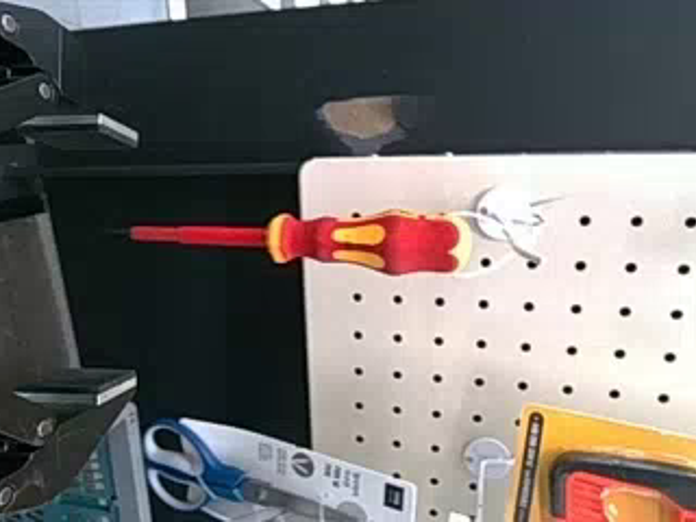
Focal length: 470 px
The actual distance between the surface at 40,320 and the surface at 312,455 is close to 0.31 metres.
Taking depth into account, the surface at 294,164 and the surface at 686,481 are 0.29 metres apart.
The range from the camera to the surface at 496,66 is 0.32 metres.
